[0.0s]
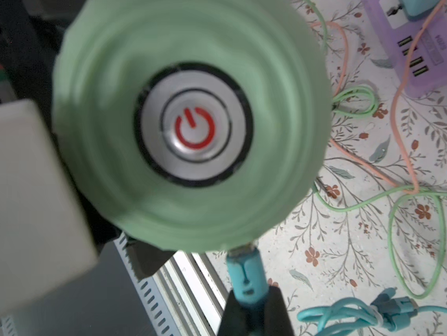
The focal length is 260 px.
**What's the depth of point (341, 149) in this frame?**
Its depth is about 286 mm.

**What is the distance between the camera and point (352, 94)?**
276 mm, roughly.

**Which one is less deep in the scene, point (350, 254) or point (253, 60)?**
The closer one is point (253, 60).

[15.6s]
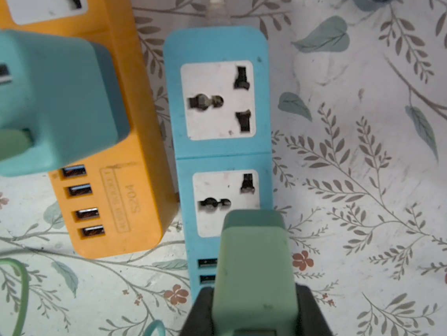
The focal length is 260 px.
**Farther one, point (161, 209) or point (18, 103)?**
point (161, 209)

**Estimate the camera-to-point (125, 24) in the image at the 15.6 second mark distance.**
136 mm.

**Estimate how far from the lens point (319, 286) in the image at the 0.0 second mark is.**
It's roughly 297 mm from the lens.

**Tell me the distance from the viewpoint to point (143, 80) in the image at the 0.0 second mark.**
Maybe 62 mm.

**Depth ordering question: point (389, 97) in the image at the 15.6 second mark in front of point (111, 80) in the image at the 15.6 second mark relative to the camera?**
Nope

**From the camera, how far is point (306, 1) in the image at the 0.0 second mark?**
I'd estimate 300 mm.

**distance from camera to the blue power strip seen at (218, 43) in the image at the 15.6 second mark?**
It's roughly 120 mm from the lens.

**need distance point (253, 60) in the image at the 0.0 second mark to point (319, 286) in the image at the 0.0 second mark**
roughly 300 mm

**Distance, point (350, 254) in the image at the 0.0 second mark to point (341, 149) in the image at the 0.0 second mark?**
I'd say 109 mm.

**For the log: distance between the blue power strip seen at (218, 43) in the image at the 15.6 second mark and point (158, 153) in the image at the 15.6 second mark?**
My estimate is 69 mm.

